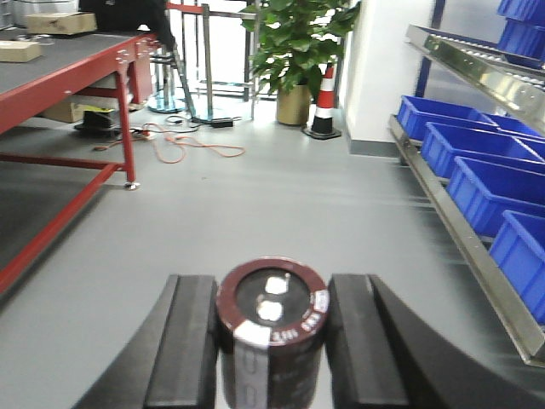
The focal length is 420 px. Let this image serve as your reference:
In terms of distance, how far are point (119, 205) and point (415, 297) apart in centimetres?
154.0

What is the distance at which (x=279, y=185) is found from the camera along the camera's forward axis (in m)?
2.661

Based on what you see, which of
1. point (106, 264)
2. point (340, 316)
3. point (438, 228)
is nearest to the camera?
point (340, 316)

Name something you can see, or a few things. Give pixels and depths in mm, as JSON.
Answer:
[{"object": "cylindrical capacitor", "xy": [271, 336], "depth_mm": 98}]

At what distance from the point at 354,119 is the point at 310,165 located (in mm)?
528

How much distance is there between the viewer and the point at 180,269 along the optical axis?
1.812 meters

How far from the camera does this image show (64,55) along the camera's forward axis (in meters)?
1.632

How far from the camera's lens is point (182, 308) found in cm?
10.3

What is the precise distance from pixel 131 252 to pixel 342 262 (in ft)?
3.136

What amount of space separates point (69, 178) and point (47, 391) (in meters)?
1.515

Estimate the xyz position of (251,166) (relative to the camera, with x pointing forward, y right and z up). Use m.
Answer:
(2.920, -0.142, 0.170)

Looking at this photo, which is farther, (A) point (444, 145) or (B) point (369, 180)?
(B) point (369, 180)

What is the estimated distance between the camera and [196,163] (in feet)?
9.423

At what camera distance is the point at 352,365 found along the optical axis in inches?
3.48

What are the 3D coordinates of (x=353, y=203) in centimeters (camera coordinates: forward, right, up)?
(249.2, 48.1, -7.2)

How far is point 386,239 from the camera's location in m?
2.148

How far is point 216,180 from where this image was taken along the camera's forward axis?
8.749 feet

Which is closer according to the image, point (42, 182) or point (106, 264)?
point (106, 264)
